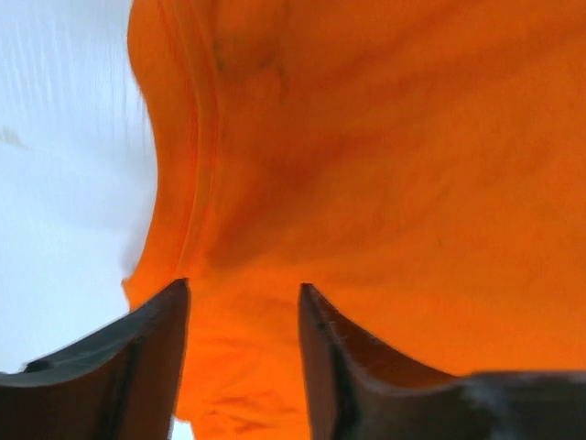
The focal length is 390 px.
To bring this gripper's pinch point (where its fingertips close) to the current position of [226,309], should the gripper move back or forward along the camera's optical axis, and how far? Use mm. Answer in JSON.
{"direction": "forward", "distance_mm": 47}

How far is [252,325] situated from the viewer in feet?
0.66

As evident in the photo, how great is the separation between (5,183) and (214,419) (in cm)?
18.5

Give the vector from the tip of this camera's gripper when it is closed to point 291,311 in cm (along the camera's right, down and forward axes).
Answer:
(1.8, 2.0, 4.9)

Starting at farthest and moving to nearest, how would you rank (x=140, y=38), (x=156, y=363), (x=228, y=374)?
(x=228, y=374) > (x=140, y=38) > (x=156, y=363)

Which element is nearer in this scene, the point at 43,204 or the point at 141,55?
the point at 141,55

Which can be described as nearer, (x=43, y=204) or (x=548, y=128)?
(x=548, y=128)

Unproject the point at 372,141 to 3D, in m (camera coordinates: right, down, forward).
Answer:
(0.027, -0.027, 0.139)

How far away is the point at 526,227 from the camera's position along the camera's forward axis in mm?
160

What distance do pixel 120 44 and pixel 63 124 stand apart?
0.133 ft

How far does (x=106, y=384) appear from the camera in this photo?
0.211 ft

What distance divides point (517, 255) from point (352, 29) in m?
0.12

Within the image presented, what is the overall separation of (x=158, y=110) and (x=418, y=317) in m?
0.15

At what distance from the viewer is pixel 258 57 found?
12.0 centimetres

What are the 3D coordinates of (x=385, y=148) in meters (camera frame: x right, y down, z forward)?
(0.032, -0.025, 0.140)

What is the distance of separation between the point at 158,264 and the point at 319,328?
4.32 inches

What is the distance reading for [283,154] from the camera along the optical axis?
0.471ft

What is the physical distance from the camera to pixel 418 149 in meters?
0.14

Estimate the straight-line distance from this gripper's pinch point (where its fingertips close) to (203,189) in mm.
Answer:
42

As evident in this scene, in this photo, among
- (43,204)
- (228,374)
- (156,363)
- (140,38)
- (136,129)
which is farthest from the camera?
(228,374)

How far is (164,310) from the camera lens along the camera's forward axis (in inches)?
4.18

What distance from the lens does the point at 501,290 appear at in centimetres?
18.3

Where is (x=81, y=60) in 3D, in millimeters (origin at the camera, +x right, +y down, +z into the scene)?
(-68, -52, 122)

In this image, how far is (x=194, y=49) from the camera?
0.12 meters

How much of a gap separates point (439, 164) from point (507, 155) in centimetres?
2.2

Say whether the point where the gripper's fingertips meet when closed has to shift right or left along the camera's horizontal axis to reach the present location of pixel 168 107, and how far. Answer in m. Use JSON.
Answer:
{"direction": "left", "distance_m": 0.024}

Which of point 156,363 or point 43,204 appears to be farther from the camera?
point 43,204
